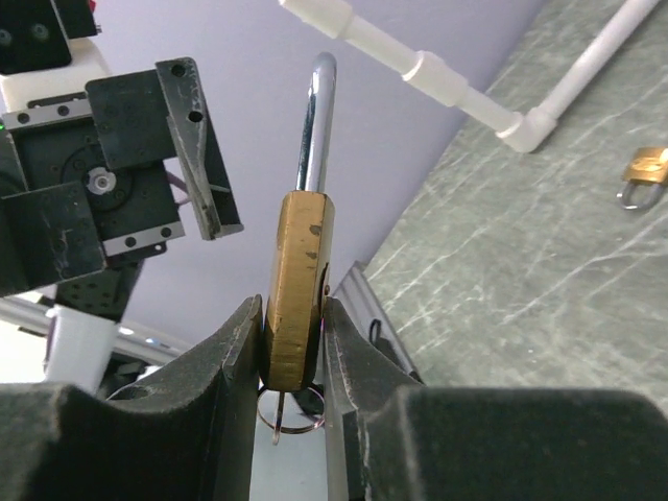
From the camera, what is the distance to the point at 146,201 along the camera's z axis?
0.842 ft

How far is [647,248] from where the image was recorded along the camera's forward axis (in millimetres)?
381

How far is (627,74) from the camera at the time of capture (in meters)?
0.473

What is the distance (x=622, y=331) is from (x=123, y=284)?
40.0 centimetres

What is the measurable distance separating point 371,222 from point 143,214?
0.547m

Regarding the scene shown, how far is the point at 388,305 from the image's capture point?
672 mm

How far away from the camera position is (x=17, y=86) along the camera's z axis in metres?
0.236

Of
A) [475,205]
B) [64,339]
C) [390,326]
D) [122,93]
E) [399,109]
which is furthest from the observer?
[399,109]

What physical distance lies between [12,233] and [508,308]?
435 millimetres

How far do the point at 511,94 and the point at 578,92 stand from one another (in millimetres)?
126

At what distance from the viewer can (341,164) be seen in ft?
2.354

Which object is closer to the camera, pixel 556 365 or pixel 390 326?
pixel 556 365

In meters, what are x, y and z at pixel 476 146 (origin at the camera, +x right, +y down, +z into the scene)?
(0.199, -0.146, 0.646)

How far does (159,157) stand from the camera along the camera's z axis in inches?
9.73

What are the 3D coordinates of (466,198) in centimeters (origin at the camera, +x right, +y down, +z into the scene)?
(17.7, -6.9, 61.8)

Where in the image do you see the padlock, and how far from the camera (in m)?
(299, 271), 0.114 m

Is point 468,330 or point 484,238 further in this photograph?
point 484,238

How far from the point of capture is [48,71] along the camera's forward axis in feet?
0.793
